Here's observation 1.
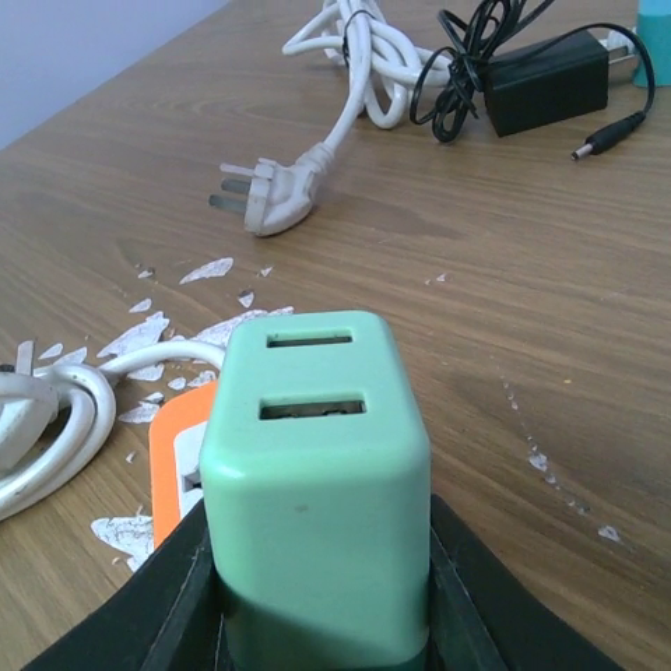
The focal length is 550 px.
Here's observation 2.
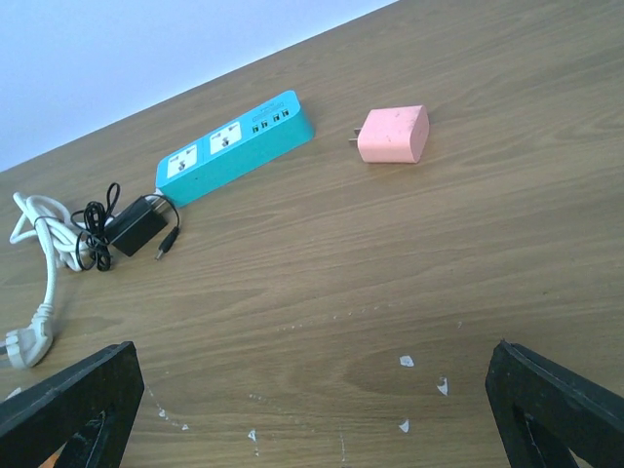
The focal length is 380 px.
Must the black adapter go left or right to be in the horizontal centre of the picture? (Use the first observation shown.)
left

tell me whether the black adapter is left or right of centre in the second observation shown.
left

